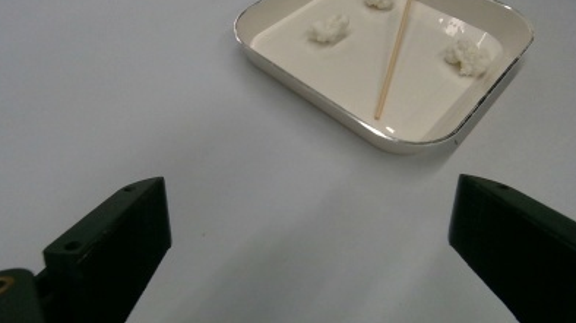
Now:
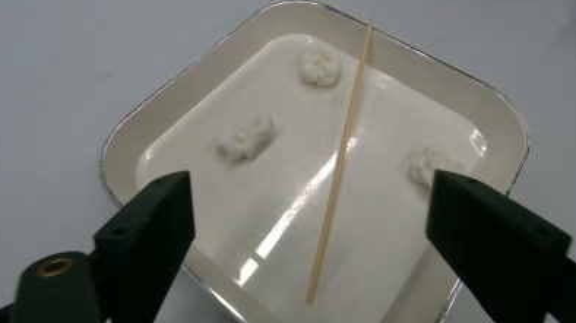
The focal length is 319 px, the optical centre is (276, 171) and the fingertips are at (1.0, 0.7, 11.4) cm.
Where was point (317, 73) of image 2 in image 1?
out of view
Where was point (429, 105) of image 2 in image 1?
[459, 24]
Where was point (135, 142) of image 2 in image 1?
[253, 24]
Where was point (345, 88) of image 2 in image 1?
[398, 10]
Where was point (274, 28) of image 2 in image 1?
out of view
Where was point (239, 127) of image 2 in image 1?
[325, 21]
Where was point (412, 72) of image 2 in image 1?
[448, 0]
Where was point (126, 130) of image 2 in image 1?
[250, 13]
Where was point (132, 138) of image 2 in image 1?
[253, 20]
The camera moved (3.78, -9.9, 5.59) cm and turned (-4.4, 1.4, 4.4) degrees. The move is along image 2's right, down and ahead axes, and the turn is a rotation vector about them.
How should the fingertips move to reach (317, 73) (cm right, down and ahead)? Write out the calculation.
Same point in image 1: out of view, so can't triangulate
Depth by eye ≈ 16.5 cm
Right of the camera = (x − centre x) × depth ÷ focal length = (317 − 276) × 16.5 ÷ 319 = 2.1 cm
Down from the camera = (y − centre y) × depth ÷ focal length = (73 − 171) × 16.5 ÷ 319 = -5.1 cm
From the fingertips = (right, down, depth) − fingertips = (2.1, -5.1, 16.5) − (1.0, 0.7, 11.4) = (1.1, -5.8, 5.1) cm
Between the fingers? no
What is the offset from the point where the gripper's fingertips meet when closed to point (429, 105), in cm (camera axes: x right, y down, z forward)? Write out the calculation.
Same point in image 1: (459, 24)
Lens distortion: small
Without the rotation = (459, 24) rotated by (4.4, -1.4, -4.4) degrees = (443, -19)
Disparity in y = -19 − 105 = -124 px
Pixels from centre = -19 − 171 = -190 px
Depth = (focal length × move down − pixels from centre × move ahead) ÷ disparity = (319 × (-9.9) − (-190) × 5.59) ÷ (-124) = (-3158.1 − (-1062.1)) ÷ (-124) = -2096 ÷ (-124) = 16.9 cm
Right of the camera = (x − centre x) × depth ÷ focal length = (429 − 276) × 16.9 ÷ 319 = 8.1 cm
Down from the camera = (y − centre y) × depth ÷ focal length = (105 − 171) × 16.9 ÷ 319 = -3.5 cm
From the fingertips = (right, down, depth) − fingertips = (8.1, -3.5, 16.9) − (1.0, 0.7, 11.4) = (7.1, -4.2, 5.5) cm
Between the fingers? no
